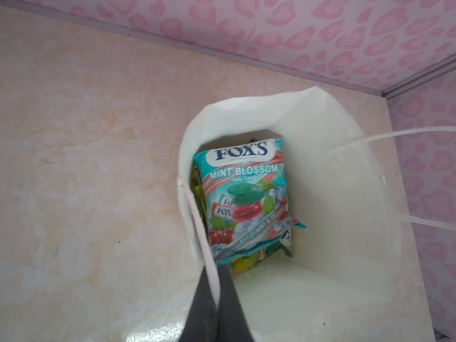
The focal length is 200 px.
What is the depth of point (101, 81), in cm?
42.7
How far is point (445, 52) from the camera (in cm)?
58.3
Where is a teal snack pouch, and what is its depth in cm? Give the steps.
Pixel: (249, 220)
Opposite edges: (205, 209), (286, 189)
Span in pixels = √((286 - 205)² + (209 - 189)²) = 83 px
Real span ≈ 10.7 cm
Distance from the camera = focal length · real span / span in pixels = 200 · 10.7 / 83 = 25.8 cm
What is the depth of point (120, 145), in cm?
41.2
